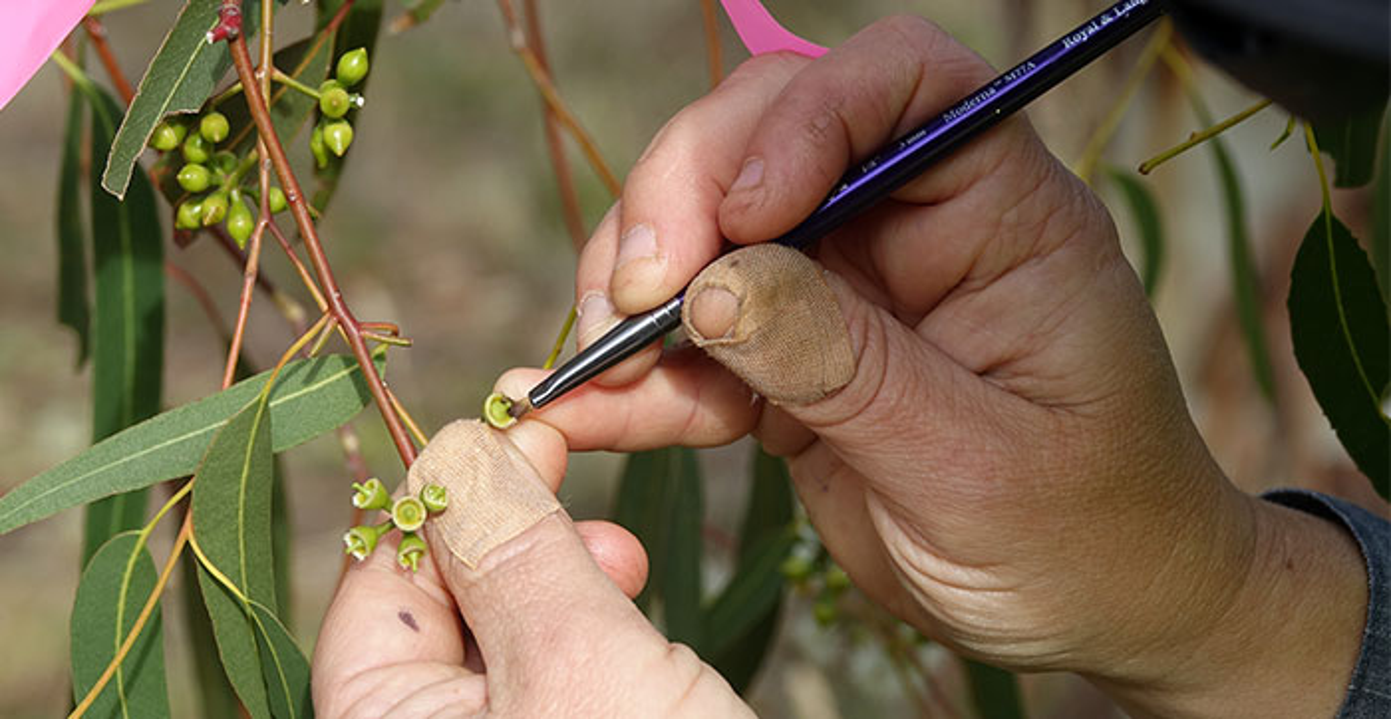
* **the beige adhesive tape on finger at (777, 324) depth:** 28.8 cm
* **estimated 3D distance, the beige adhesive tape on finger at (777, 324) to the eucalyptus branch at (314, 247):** 6.6 cm
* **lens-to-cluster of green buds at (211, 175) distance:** 31.3 cm
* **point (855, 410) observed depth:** 30.3 cm
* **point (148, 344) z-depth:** 38.2 cm
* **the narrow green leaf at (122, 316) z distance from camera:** 37.7 cm
